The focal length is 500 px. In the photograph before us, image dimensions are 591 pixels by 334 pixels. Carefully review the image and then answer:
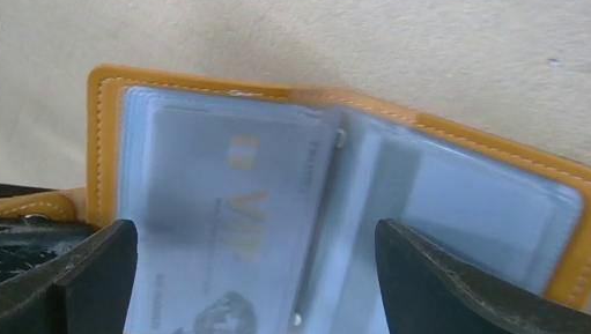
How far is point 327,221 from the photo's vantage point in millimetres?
167

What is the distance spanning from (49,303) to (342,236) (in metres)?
0.10

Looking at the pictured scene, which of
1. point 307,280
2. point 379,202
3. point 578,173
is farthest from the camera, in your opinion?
point 307,280

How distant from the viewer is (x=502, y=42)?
13.5 cm

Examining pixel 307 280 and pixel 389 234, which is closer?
pixel 389 234

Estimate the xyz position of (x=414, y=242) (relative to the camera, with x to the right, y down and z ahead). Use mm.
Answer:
(28, 18, 123)

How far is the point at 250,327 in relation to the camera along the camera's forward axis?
177 mm

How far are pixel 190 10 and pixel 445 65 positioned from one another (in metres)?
0.10

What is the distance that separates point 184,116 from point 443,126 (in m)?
0.07

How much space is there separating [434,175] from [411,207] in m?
0.01

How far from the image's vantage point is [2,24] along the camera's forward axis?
9.67 inches

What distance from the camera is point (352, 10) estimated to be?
15.3cm

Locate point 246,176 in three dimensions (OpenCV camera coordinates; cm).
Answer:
(-1.5, 0.3, 15.3)

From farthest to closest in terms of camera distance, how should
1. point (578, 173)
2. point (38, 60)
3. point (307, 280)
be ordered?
1. point (38, 60)
2. point (307, 280)
3. point (578, 173)

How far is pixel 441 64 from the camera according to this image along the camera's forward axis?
144 millimetres

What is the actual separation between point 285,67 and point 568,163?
0.289ft

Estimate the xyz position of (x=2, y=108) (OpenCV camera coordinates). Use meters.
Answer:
(-0.160, -0.032, 0.264)

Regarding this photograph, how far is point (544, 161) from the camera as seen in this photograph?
0.14 m

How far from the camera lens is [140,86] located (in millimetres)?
138

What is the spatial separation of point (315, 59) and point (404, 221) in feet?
0.19

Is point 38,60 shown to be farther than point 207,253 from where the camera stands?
Yes

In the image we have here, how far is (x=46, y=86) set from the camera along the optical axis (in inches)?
9.40

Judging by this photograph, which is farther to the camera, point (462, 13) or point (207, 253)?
point (207, 253)
